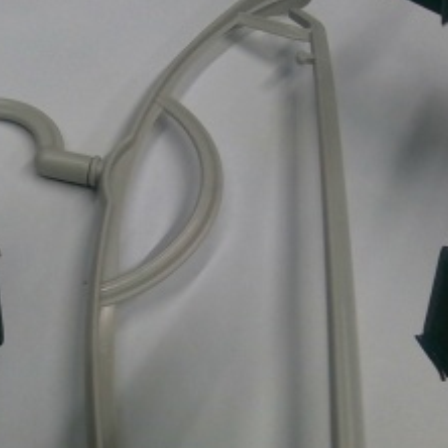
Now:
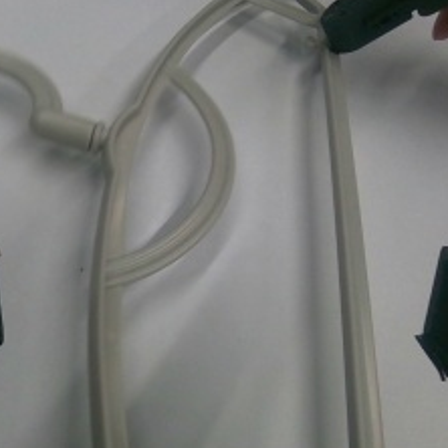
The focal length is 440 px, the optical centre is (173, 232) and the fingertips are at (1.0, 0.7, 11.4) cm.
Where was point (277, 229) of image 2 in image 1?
[264, 242]
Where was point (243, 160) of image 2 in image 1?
[232, 178]
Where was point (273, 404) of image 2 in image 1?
[253, 406]
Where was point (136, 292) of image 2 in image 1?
[129, 309]
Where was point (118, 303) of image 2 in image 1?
[111, 319]
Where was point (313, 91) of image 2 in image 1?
[304, 106]
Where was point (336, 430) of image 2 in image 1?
[315, 430]
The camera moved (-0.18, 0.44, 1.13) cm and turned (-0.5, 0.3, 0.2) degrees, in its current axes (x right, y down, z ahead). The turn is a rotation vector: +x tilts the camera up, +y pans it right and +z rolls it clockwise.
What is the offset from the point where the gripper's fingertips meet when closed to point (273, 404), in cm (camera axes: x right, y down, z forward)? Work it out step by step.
Same point in image 1: (253, 406)
Lens distortion: too large to triangulate
Depth by eye ≈ 15.1 cm
Right of the camera = (x - centre x) * depth / focal length = (273 - 173) * 15.1 / 440 = 3.4 cm
Down from the camera = (y - centre y) * depth / focal length = (404 - 232) * 15.1 / 440 = 5.9 cm
Offset = (right, down, depth) - fingertips = (3.4, 5.9, 15.1) - (1.0, 0.7, 11.4) = (2.4, 5.2, 3.7) cm
If I closed now, would that point be between the fingertips? no
